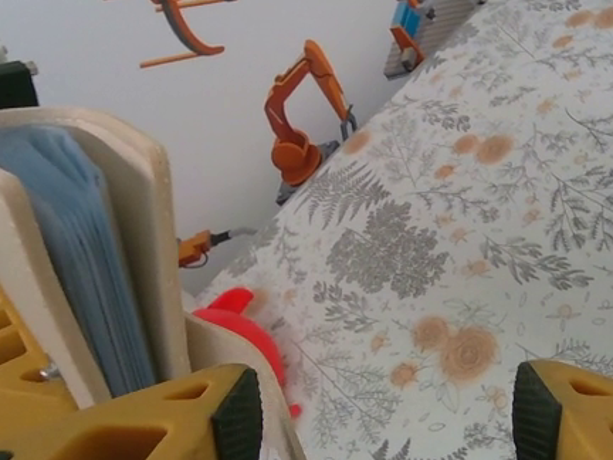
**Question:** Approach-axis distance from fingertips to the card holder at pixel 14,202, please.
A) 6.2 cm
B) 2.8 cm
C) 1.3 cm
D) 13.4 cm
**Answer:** C

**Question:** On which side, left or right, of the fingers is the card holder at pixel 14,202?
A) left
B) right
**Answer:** A

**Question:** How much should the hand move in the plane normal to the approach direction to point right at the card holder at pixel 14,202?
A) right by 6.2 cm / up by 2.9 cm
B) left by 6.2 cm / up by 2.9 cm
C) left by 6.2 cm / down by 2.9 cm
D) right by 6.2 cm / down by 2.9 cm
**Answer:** B

